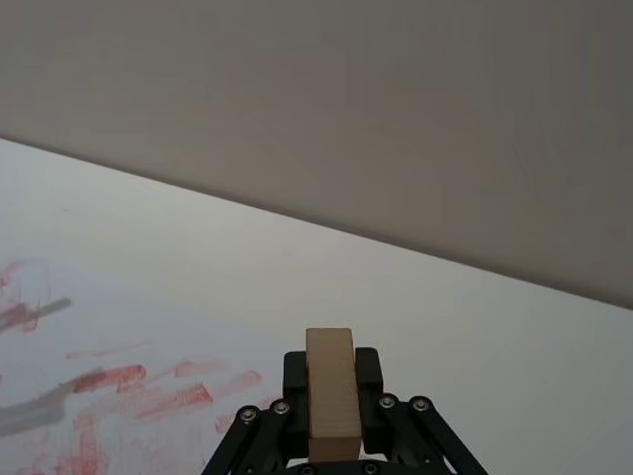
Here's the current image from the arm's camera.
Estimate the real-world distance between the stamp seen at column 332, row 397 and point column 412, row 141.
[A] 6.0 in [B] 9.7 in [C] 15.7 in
B

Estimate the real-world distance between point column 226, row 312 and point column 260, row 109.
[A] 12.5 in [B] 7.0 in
B

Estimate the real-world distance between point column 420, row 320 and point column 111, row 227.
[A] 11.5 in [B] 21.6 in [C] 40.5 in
A

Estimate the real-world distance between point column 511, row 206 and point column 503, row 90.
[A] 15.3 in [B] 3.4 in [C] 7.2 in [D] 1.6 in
B

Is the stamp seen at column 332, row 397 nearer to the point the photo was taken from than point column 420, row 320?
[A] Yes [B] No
A

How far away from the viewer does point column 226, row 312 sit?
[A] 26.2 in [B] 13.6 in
B

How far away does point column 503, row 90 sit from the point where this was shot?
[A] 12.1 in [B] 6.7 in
A

